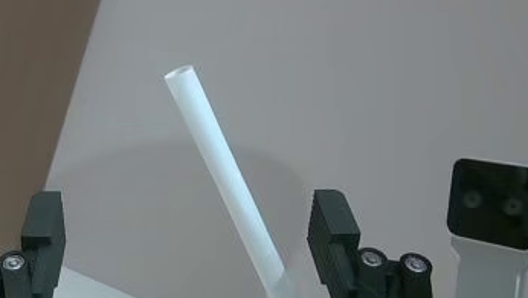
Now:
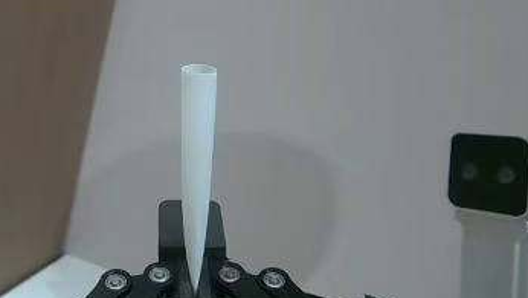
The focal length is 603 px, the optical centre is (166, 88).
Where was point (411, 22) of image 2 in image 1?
[392, 41]
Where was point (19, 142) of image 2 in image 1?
out of view
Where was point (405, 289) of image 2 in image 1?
out of view
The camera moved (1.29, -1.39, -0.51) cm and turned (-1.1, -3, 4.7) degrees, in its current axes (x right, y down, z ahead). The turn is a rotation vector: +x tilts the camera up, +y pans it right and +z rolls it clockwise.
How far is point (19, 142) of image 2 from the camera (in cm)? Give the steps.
Same point in image 1: out of view, so can't triangulate
Estimated depth ~ 64.8 cm
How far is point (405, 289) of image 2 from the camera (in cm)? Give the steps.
Same point in image 1: out of view, so can't triangulate
Estimated depth ~ 70.9 cm
